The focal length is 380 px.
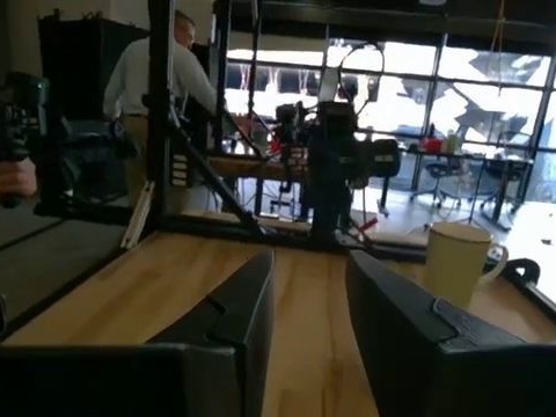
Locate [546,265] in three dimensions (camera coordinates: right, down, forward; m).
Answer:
(2.256, 0.482, 3.128)

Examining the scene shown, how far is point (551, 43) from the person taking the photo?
4170mm

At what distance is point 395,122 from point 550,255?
2194 mm

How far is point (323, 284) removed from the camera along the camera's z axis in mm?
639

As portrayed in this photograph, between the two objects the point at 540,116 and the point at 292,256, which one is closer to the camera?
the point at 292,256

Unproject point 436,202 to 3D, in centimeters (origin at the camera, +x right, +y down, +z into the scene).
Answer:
(187.2, -7.6, 445.0)

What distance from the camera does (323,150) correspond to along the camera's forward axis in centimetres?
59.9

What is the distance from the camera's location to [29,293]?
1.725ft

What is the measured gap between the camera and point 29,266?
2073 millimetres

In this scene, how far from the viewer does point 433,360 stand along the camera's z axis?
6.1 centimetres

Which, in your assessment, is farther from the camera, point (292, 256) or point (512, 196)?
point (512, 196)

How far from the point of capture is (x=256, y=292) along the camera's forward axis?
0.08 meters

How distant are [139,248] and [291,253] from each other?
292 mm

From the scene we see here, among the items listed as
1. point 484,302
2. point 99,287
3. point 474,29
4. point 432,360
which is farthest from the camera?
point 474,29

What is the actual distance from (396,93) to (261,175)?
3.38 metres

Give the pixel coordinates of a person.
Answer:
(133,83)

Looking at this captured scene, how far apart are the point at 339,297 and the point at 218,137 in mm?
1561

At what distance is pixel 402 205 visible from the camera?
443.0 centimetres
